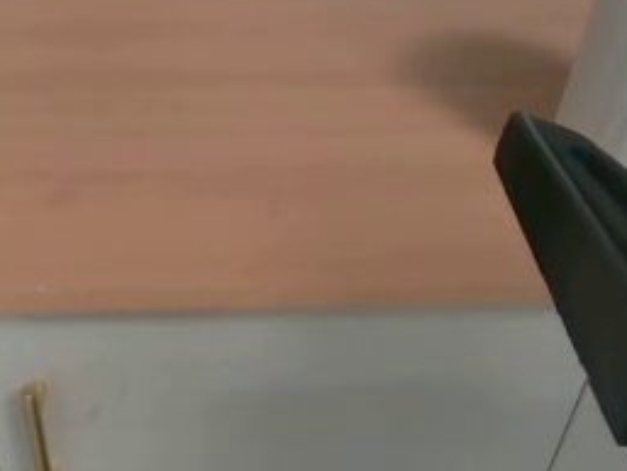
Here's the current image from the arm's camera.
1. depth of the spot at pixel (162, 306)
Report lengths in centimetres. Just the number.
44.7
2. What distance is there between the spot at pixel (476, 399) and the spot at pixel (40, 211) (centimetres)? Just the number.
31.7
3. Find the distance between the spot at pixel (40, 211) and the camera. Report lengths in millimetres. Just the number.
493
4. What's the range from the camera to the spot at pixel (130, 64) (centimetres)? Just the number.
66.4
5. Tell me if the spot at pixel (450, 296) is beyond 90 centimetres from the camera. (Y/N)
N
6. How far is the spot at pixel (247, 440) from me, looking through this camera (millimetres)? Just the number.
564
